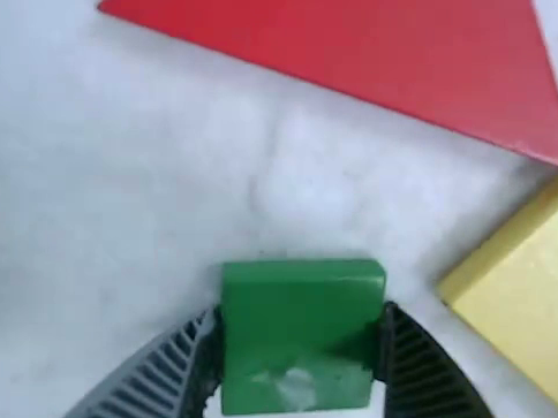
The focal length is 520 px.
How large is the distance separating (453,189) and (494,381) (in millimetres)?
51

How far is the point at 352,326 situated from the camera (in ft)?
0.36

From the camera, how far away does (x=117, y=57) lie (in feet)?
0.33

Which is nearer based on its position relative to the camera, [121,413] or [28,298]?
[121,413]

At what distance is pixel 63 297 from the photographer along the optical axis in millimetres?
115

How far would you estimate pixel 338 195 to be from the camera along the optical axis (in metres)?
0.11

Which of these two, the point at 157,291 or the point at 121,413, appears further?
the point at 157,291

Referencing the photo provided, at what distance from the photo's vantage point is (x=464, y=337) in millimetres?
122

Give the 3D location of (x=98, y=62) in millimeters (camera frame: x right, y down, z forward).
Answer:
(-34, -28, 100)

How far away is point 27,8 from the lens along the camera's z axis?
0.10m

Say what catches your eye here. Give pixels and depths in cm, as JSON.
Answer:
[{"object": "green square", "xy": [300, 332], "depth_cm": 11.0}, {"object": "red triangle", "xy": [362, 33], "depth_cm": 9.2}]

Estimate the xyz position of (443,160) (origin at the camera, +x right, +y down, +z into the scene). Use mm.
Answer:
(34, -10, 108)

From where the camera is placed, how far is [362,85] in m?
0.09

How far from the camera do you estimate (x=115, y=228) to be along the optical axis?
0.11 meters

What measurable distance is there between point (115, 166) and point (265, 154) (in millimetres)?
31

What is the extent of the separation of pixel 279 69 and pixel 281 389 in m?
0.07

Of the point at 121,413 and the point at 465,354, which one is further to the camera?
the point at 465,354

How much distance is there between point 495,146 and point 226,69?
0.06m
